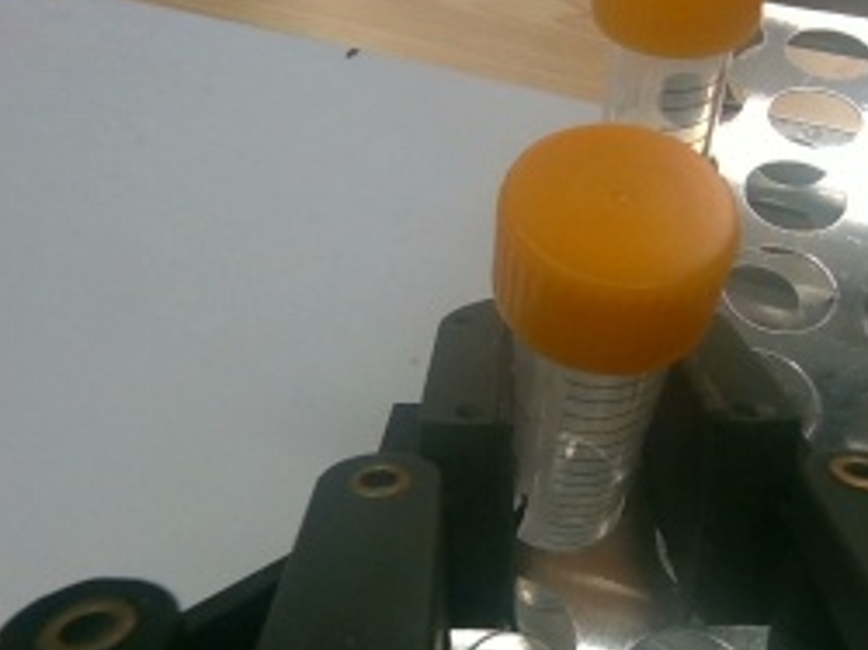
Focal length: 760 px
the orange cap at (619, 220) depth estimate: 5.4 cm
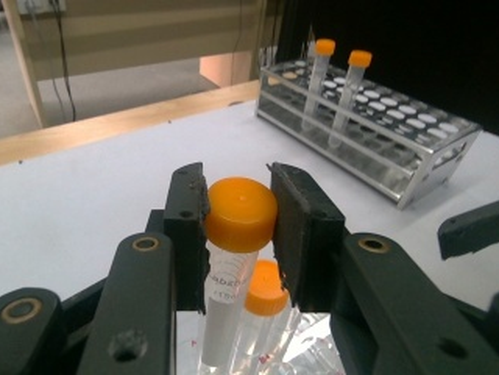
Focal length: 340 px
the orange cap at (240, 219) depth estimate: 9.4 cm
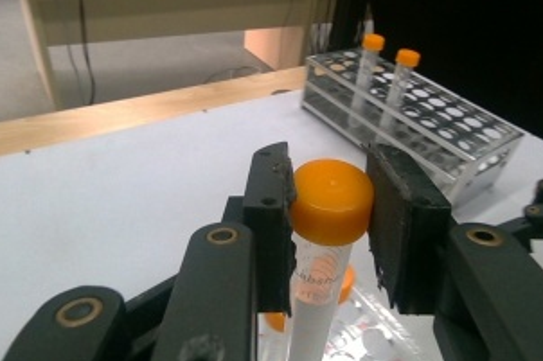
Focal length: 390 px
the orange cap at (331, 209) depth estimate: 9.5 cm
